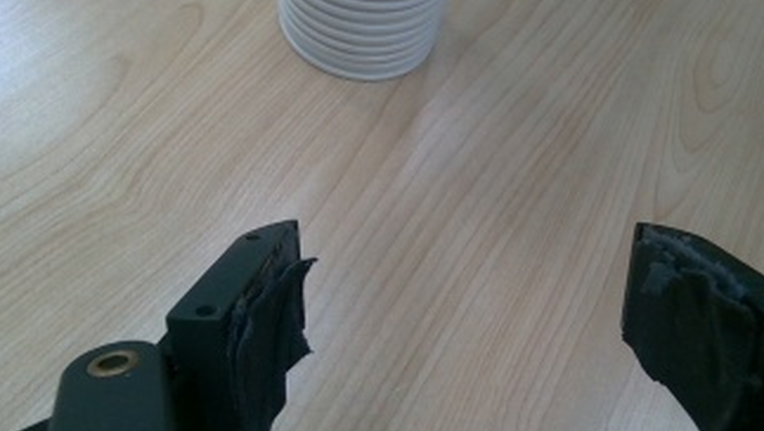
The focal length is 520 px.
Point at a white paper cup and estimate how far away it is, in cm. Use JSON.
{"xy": [360, 10], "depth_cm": 19.3}
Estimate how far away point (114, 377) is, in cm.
6.4
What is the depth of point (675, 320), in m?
0.09
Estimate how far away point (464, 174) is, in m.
0.21
